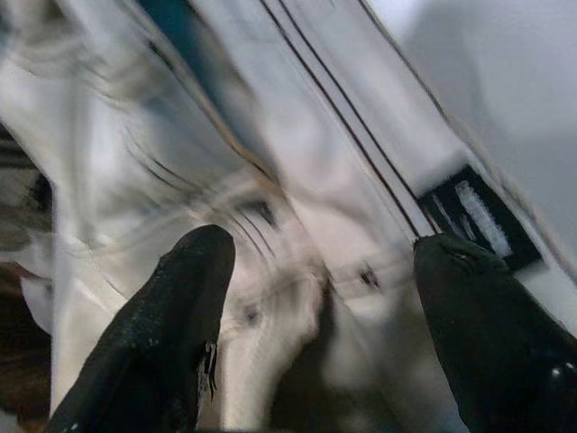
Comparing how far the spot at column 462, row 66 and the spot at column 162, row 329 are from the camera, the nearer is the spot at column 162, row 329.
Between the spot at column 215, row 312 and the spot at column 442, row 181, the object deeper in the scene is the spot at column 442, row 181.
The camera sees the spot at column 456, row 187 at a depth of 4.3 inches.
Of the spot at column 533, row 299 and the spot at column 322, row 43, the one in front from the camera's view is the spot at column 533, row 299.
